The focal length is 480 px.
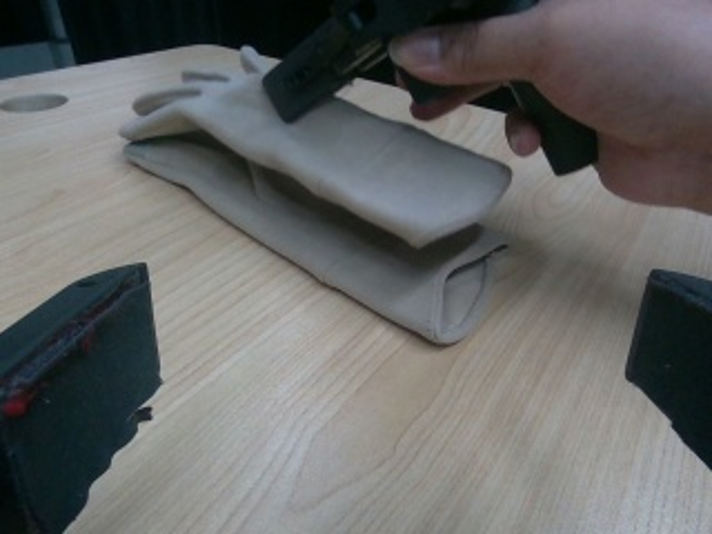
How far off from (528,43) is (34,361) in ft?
0.553

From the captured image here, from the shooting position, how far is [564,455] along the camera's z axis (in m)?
0.150

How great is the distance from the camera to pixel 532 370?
0.179 m

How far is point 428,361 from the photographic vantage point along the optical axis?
7.05 inches

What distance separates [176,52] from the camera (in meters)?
0.553

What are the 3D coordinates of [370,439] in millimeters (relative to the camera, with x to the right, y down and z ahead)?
(4, 54, 150)

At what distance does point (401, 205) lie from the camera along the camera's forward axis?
19.6 centimetres

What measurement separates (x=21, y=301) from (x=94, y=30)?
977 mm

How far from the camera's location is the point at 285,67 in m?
0.219

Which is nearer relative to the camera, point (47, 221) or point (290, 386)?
point (290, 386)

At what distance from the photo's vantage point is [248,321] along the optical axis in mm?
191

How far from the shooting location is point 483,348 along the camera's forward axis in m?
0.187

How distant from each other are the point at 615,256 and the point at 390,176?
0.126 meters

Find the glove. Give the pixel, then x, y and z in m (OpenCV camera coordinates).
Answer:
(343, 188), at (-0.005, -0.034, 0.206)

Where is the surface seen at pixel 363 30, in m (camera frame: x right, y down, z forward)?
(0.003, -0.086, 0.175)

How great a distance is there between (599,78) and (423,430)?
0.127m

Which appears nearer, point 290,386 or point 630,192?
point 290,386
